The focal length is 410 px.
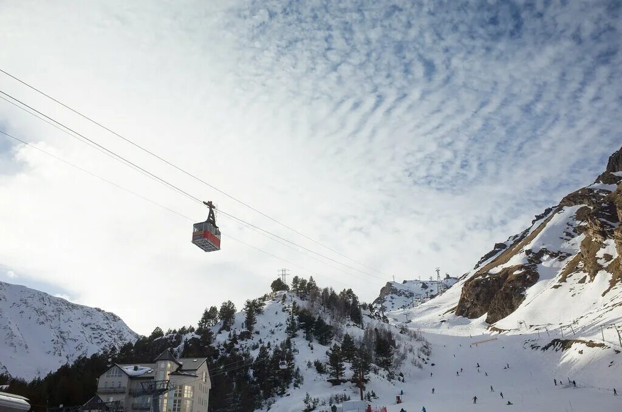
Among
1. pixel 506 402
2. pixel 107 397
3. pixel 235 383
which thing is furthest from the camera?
pixel 235 383

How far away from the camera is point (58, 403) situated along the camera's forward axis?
65.2 metres

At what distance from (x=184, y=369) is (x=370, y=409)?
28916 mm

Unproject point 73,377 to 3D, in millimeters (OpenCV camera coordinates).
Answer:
(-41524, 29934, 71938)

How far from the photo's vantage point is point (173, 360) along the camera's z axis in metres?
61.8

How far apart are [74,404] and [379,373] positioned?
5158 centimetres

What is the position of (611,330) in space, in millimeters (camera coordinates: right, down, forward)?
(47242, 19593, 64500)

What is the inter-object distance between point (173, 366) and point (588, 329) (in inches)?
2808

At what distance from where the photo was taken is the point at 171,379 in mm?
58781

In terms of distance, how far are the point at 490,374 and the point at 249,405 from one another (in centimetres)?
4433

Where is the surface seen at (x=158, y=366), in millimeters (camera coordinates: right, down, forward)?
(-22480, 23642, 60469)

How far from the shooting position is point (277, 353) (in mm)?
79688

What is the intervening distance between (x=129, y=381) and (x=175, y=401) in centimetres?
1049

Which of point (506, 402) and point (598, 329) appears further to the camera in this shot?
point (598, 329)

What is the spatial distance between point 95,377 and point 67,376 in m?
5.02

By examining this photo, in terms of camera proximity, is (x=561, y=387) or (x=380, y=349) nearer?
(x=561, y=387)

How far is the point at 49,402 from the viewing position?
65.4m

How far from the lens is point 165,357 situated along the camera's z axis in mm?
61156

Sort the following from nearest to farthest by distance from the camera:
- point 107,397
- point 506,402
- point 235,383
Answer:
point 506,402 → point 107,397 → point 235,383

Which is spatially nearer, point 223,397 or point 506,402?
point 506,402

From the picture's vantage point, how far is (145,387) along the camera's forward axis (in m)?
61.8

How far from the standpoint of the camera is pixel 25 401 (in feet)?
28.9

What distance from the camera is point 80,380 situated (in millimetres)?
71500
